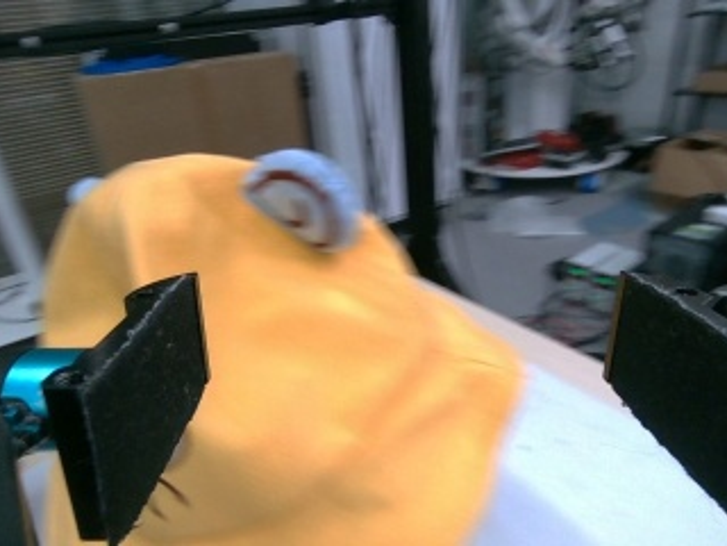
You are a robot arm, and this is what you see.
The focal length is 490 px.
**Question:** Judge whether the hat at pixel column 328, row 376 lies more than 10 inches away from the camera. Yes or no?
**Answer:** no

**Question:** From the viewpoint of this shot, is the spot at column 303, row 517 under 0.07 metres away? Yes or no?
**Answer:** no

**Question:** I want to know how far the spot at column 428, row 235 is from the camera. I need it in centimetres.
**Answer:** In this image, the depth of the spot at column 428, row 235 is roughly 147 centimetres.

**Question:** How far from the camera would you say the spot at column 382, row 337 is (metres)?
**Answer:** In camera coordinates, the spot at column 382, row 337 has a depth of 0.18 metres.

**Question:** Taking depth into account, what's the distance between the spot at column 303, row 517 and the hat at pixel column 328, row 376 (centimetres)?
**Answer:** As the crow flies, the spot at column 303, row 517 to the hat at pixel column 328, row 376 is 5 centimetres.

